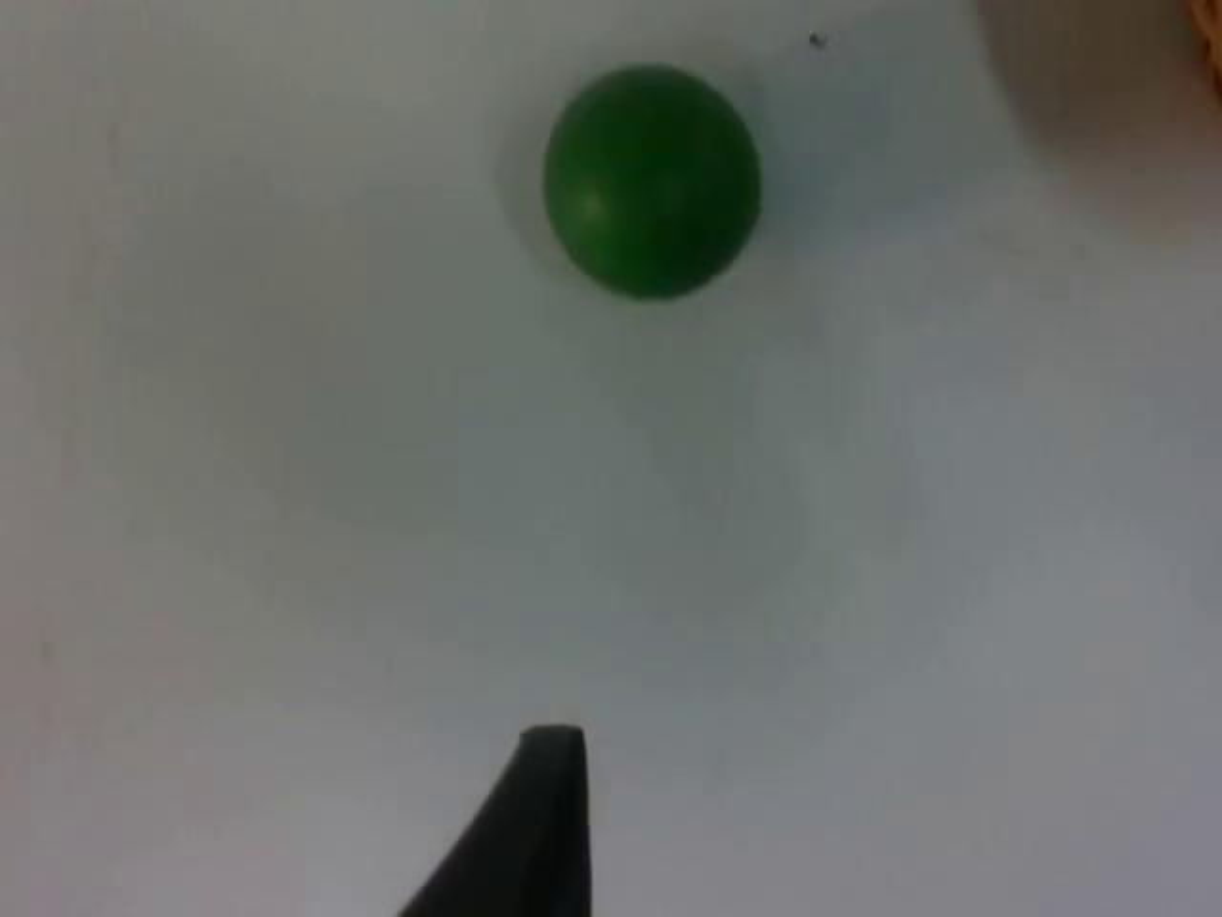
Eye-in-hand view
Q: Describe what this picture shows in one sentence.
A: A round green object sits on a pale surface, with a dark pointed shape at the bottom edge and a bit of something orange-brown in the top right corner.
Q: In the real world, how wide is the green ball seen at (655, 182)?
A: 4 cm
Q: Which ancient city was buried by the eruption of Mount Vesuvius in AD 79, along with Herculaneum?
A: Pompeii was buried by that eruption.
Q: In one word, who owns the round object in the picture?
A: Unknown
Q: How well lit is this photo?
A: The photo is rather dim, with soft shadows across the pale surface.
